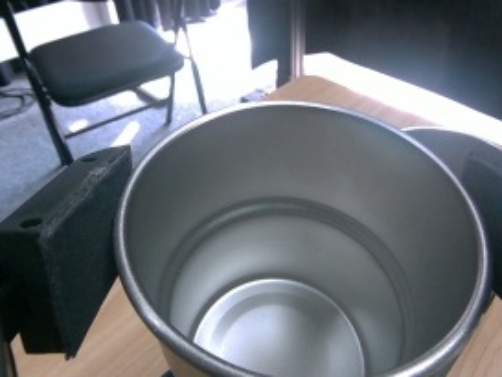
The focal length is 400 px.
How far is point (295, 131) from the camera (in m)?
0.103
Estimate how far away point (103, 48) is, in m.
1.126
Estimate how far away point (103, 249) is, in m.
0.081
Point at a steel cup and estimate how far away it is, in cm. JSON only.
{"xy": [300, 239], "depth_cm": 13.0}
